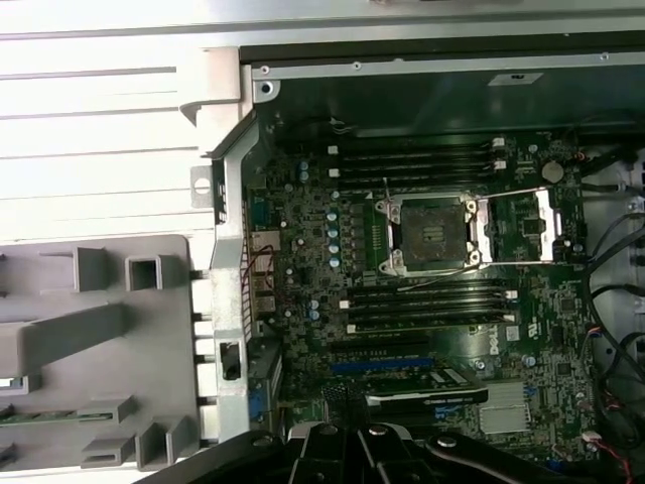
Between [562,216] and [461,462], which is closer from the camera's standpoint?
[461,462]

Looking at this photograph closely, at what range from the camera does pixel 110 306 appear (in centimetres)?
35.5

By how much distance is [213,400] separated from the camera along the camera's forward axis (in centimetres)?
37.6

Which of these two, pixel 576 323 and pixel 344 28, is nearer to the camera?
pixel 576 323

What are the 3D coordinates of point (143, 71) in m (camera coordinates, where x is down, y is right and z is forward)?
(-0.169, -0.171, 0.384)

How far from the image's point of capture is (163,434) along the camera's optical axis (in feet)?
1.173

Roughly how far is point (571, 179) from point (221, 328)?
344 millimetres

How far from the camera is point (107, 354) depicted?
36.9cm

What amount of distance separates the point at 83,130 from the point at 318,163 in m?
0.231

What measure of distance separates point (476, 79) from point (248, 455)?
0.768 ft

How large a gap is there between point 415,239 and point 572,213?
15.1cm

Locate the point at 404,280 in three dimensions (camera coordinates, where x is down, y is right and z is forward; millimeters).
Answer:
(31, 76, 362)

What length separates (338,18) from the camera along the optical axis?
389mm

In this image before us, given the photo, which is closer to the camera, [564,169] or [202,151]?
[202,151]

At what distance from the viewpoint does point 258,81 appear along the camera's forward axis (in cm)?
21.6

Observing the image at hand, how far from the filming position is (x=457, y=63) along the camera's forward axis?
21.5 centimetres

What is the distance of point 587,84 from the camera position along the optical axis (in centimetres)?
25.5
